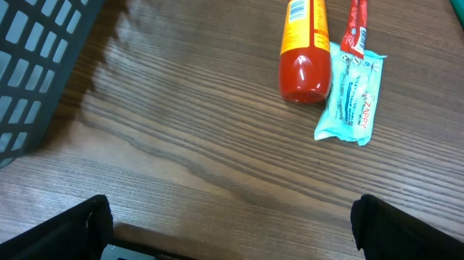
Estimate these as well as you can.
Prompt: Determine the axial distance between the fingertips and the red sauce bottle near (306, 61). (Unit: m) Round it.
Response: 0.21 m.

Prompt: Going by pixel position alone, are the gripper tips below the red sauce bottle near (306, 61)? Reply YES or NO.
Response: YES.

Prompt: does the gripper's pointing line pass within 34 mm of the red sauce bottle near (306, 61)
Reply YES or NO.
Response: NO.

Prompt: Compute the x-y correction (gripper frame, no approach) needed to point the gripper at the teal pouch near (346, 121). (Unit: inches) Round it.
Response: Right: 5 in, then down: 3 in.

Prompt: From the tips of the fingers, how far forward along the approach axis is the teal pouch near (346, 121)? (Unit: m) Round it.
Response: 0.21 m.

